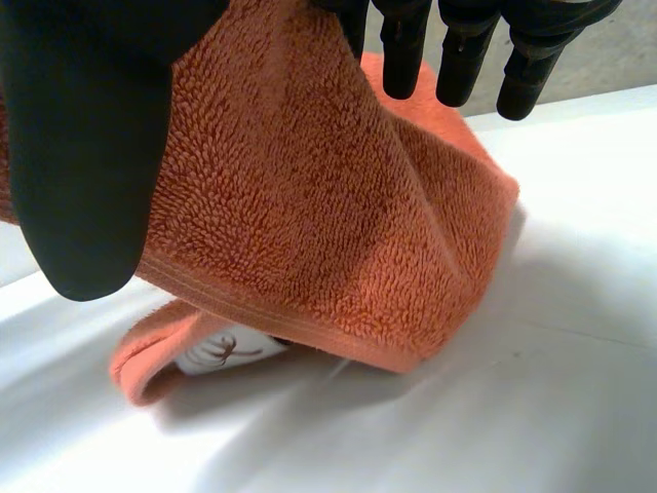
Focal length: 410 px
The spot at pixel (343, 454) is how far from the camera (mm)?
129
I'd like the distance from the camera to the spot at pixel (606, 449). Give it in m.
0.104
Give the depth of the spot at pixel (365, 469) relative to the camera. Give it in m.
0.121
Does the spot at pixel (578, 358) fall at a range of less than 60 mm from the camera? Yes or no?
no
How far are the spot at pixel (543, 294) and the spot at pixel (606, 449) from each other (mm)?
79
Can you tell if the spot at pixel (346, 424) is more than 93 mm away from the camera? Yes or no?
yes
